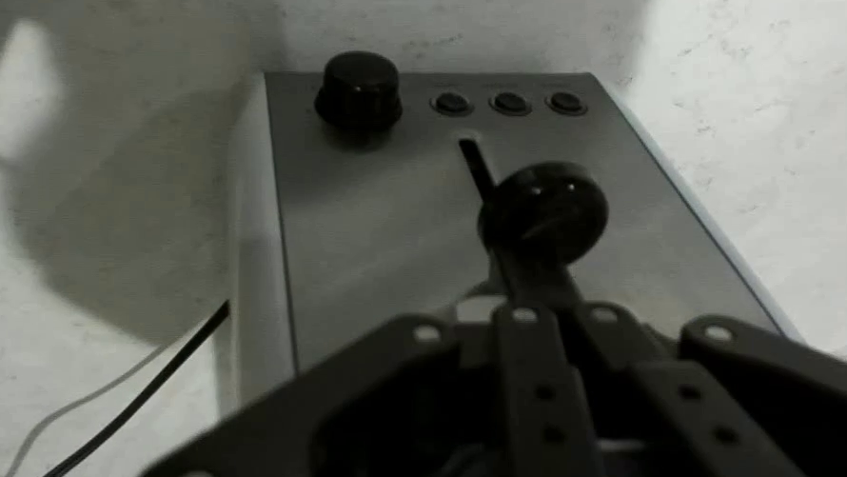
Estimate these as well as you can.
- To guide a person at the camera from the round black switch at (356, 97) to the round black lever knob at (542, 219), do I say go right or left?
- Right
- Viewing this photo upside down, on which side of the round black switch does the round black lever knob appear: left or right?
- Left
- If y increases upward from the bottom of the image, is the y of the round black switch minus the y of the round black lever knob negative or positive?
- Positive
